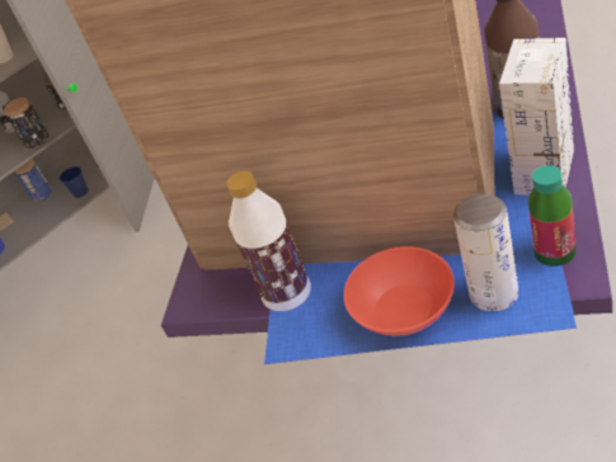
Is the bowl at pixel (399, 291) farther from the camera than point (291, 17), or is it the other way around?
The bowl at pixel (399, 291), I'd say.

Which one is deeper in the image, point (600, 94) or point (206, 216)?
Point (600, 94), it's more distant.

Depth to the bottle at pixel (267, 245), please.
The bottle at pixel (267, 245) sits about 0.916 m away.

